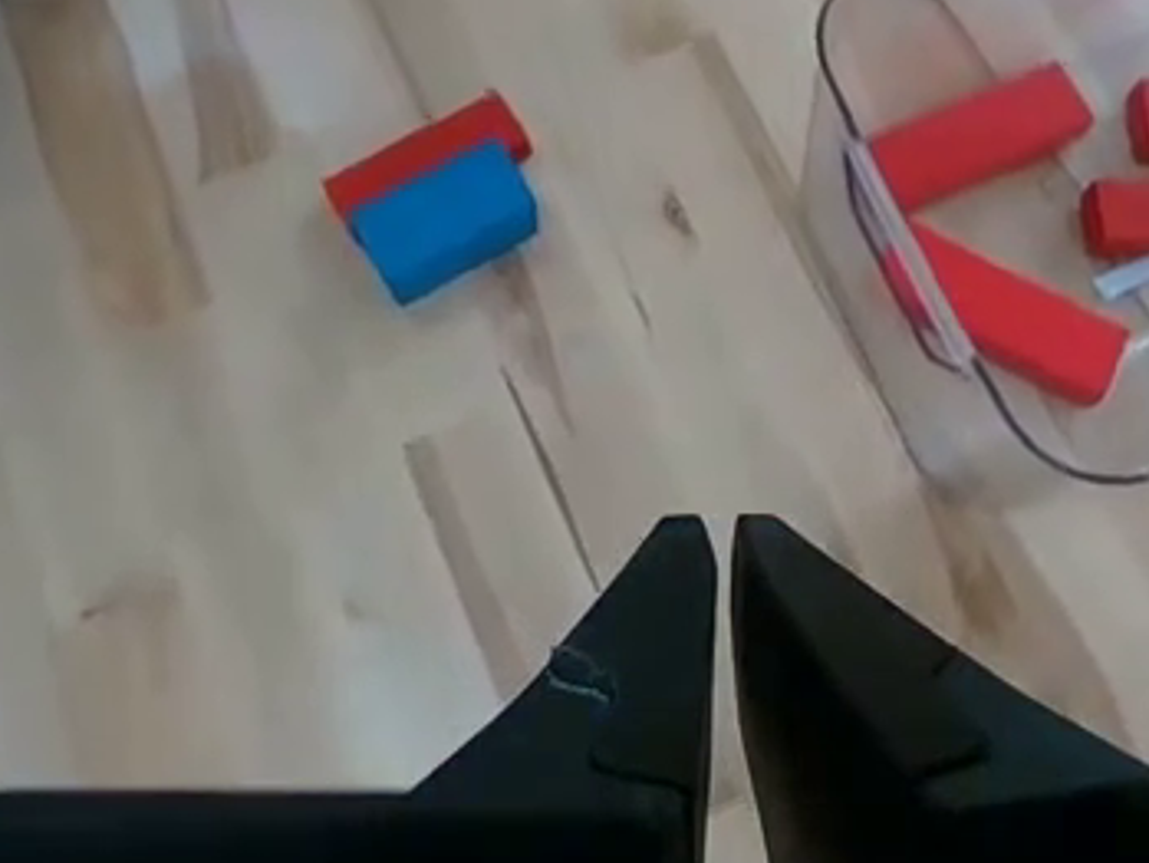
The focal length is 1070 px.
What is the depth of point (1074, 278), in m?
0.40
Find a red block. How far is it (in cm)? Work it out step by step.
Location: (1025, 116)
Opposite edges: (968, 100), (998, 173)
Apparent size = √((998 - 968)² + (173 - 100)²) = 79 px
Physical size ≈ 3.0 cm
Depth = focal length × physical size / apparent size = 1070 × 3.0 / 79 = 40.6 cm
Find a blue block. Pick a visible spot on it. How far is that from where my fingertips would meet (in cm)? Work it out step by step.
Where the fingertips would meet: pixel (741, 569), depth ≈ 10.9 cm
Blue block: pixel (455, 219), depth ≈ 37.6 cm
Ahead = object depth - fingertip depth = 37.6 - 10.9 = 26.7 cm
Right of the fingertips ≈ -7.4 cm
Down from the fingertips ≈ -7.7 cm
Distance = √(ahead² + right² + down²) = √(26.7² + (-7.4)² + (-7.7)²) = 28.8 cm
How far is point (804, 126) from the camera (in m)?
0.42
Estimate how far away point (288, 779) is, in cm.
35.0
